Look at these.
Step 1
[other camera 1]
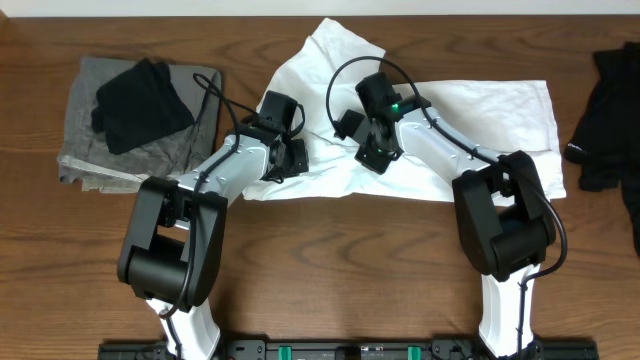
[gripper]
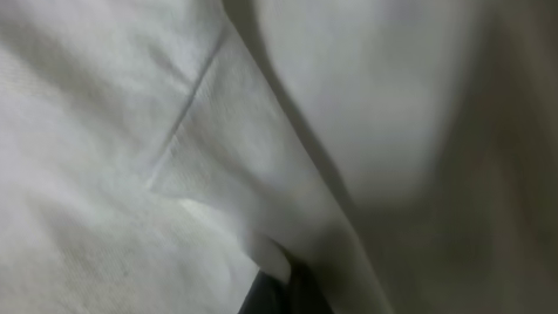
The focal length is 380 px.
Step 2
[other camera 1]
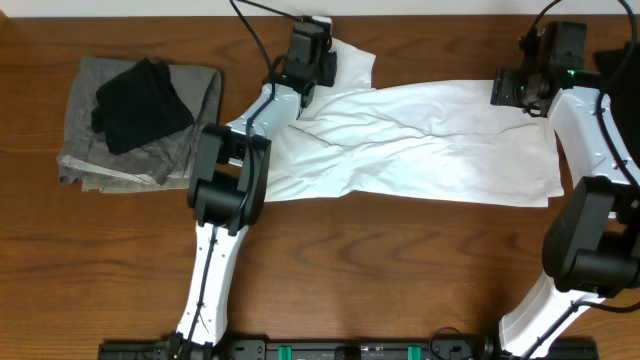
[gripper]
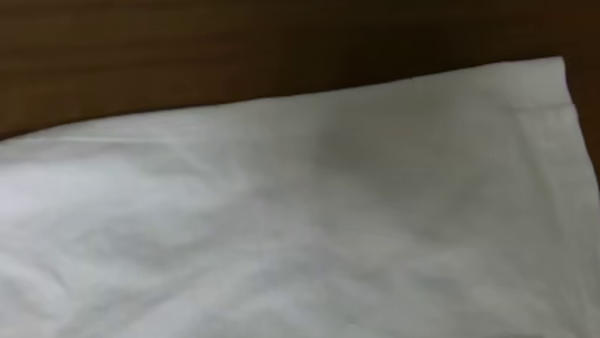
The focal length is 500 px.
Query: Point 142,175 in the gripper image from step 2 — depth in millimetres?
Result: ~211 millimetres.
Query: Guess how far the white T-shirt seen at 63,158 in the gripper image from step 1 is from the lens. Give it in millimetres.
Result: ~88 millimetres.
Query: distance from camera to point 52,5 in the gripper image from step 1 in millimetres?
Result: ~81 millimetres.
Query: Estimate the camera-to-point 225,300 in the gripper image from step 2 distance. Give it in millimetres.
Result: ~201 millimetres.
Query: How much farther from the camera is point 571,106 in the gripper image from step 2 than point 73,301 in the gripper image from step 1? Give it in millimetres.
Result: 115 millimetres.
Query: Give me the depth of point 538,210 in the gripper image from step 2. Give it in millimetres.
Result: ~204 millimetres.
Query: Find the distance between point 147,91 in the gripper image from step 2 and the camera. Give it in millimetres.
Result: ~220 millimetres.
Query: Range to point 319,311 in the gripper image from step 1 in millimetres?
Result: ~70 millimetres.
